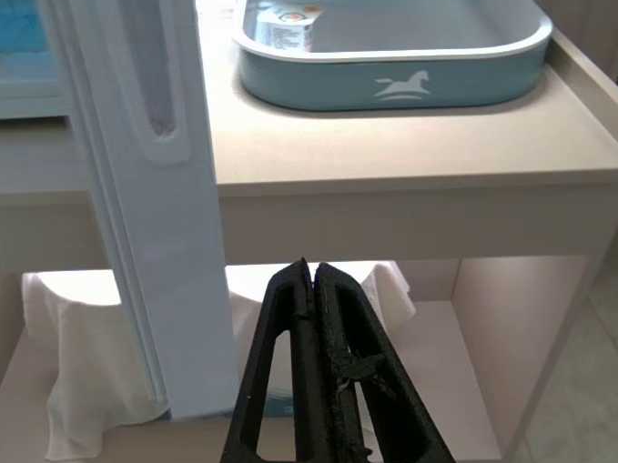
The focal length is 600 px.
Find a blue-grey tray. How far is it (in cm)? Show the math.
Position in the image: (389, 75)
Endpoints: (238, 48), (547, 48)
Apparent size = 547 − 238 = 309 px
Physical size ≈ 31.6 cm
Depth = focal length × physical size ÷ apparent size = 600 × 31.6 ÷ 309 = 61.4 cm
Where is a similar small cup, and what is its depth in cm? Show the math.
Position in the image: (288, 27)
Endpoints: (255, 23), (312, 29)
Apparent size = √((312 − 255)² + (29 − 23)²) = 57 px
Physical size ≈ 6.3 cm
Depth = focal length × physical size ÷ apparent size = 600 × 6.3 ÷ 57 = 66.3 cm
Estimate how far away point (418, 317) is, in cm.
107.5
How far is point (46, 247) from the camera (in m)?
0.586
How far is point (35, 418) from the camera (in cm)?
95.9
